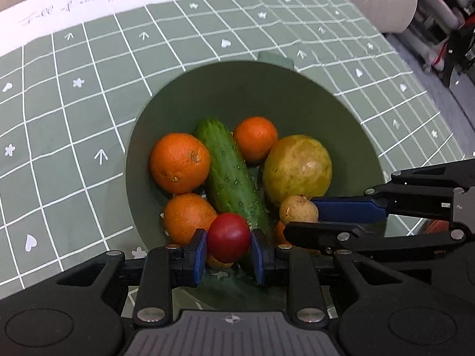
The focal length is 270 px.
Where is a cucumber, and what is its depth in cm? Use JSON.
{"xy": [228, 171], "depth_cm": 20.9}
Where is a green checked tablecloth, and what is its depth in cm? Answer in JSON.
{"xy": [48, 131], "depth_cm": 22.4}
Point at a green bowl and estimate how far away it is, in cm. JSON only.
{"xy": [267, 88], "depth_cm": 22.9}
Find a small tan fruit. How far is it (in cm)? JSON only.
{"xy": [298, 210], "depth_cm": 17.0}
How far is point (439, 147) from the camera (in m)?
0.35
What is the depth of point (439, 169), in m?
0.14
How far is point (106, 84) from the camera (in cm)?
26.0
